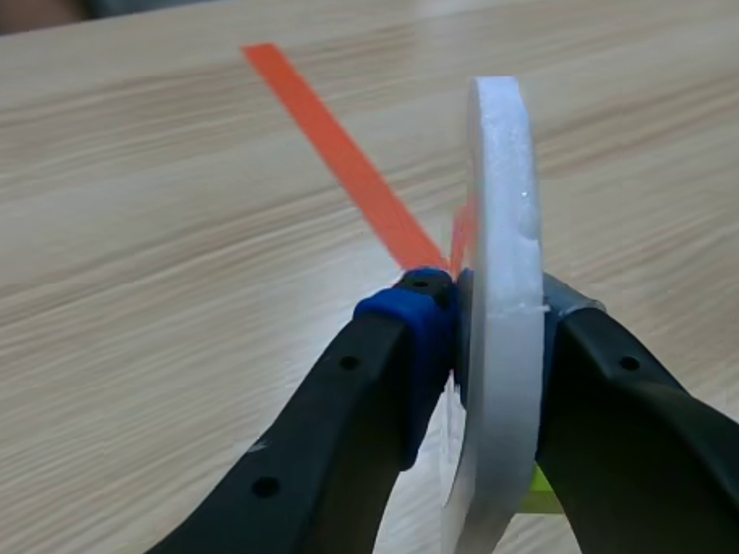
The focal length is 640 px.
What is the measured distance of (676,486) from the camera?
75 millimetres

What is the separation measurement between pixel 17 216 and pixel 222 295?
0.103m

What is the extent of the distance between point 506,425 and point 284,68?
324 millimetres

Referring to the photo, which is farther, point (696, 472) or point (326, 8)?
point (326, 8)

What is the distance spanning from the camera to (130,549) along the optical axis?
0.640ft

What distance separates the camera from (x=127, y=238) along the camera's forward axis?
0.915 ft

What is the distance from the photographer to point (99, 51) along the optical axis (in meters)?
0.375

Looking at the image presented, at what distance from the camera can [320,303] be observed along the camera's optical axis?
0.258 metres

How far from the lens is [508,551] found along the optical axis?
19.5cm

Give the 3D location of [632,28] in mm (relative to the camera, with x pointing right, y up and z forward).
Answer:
(184, 175, 429)

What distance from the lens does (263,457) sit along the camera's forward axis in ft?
0.258

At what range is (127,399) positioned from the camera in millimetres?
228

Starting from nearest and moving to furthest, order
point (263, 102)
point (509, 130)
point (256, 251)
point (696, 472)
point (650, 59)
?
point (696, 472) < point (509, 130) < point (256, 251) < point (263, 102) < point (650, 59)

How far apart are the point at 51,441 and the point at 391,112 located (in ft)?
0.744

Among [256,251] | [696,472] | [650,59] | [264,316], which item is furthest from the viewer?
[650,59]

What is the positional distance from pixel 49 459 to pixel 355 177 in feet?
0.572

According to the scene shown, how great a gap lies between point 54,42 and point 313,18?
15.3cm

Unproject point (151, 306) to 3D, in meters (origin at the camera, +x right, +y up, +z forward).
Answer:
(-0.084, -0.012, 0.255)

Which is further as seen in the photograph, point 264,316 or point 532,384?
point 264,316

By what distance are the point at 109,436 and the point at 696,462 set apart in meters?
0.195

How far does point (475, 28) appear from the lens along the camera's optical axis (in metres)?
0.416

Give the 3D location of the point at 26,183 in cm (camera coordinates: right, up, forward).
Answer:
(-15.5, 4.2, 29.9)

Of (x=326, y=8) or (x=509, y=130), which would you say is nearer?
(x=509, y=130)
